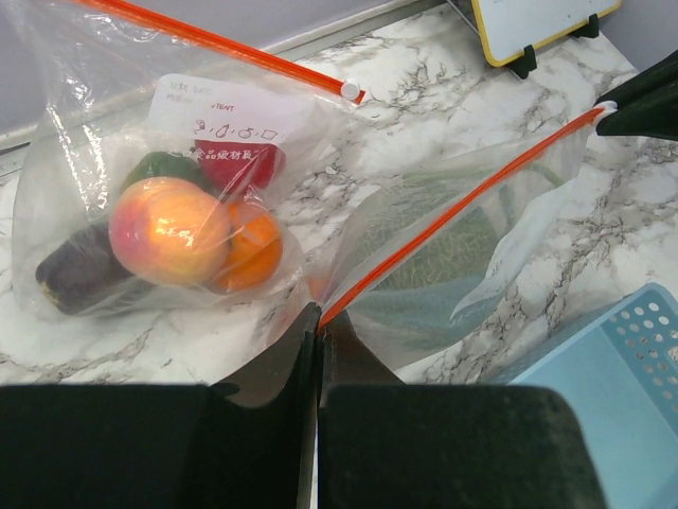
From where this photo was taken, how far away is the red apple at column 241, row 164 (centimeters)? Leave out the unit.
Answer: 29.1
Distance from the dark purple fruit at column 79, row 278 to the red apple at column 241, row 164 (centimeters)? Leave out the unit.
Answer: 13.4
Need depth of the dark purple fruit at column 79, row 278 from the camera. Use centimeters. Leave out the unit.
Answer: 28.1
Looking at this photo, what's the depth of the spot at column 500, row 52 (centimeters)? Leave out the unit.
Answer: 51.7
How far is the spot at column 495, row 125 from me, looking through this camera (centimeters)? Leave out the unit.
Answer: 52.2
